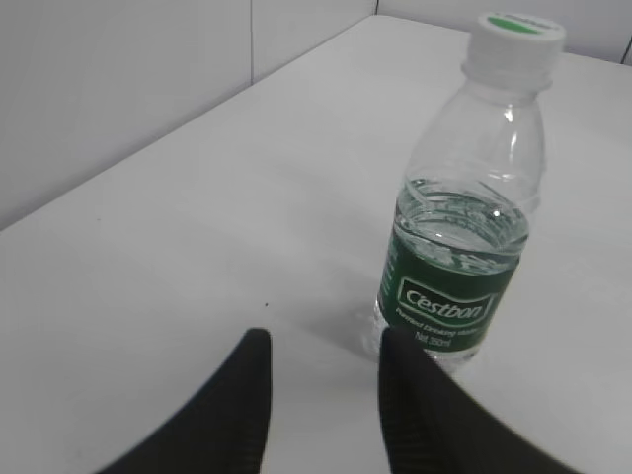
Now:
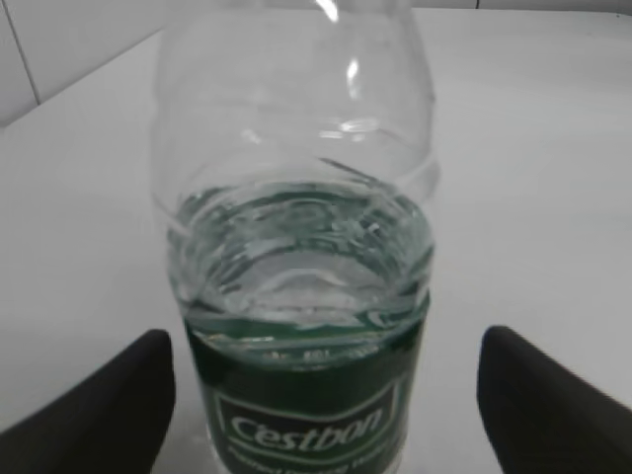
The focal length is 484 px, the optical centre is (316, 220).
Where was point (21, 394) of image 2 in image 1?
[261, 266]
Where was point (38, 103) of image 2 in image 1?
[252, 82]
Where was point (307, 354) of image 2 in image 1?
[462, 261]
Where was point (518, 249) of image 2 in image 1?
[595, 266]
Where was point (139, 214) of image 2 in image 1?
[325, 179]
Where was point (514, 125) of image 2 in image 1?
[624, 175]
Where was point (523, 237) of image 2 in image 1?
[601, 259]
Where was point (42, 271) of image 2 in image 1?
[267, 200]
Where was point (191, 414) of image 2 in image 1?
[356, 302]
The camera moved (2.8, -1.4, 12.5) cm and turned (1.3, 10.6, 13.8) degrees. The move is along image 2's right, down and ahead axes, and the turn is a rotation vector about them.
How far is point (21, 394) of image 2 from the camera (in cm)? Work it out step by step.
Match in image 1: (261, 266)
Lens distortion: small
Corrected for the turn = (261, 266) rotated by (-1.3, -10.6, -13.8) degrees = (183, 302)
Disparity in x = 183 - 21 = 162 px
Pixels from centre = 183 - 316 = -133 px
Depth = (focal length * move right - pixels from centre * move ahead) / disparity = (484 * 2.8 - (-133) * 12.5) / 162 = (1355.2 - (-1662.5)) / 162 = 3017.7 / 162 = 18.6 cm
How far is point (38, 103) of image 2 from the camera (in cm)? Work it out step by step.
Match in image 1: (252, 82)
Lens distortion: small
Corrected for the turn = (252, 82) rotated by (-1.3, -10.6, -13.8) degrees = (127, 118)
Disparity in x = 127 - 38 = 89 px
Pixels from centre = 127 - 316 = -189 px
Depth = (focal length * move right - pixels from centre * move ahead) / disparity = (484 * 2.8 - (-189) * 12.5) / 89 = (1355.2 - (-2362.5)) / 89 = 3717.7 / 89 = 41.8 cm
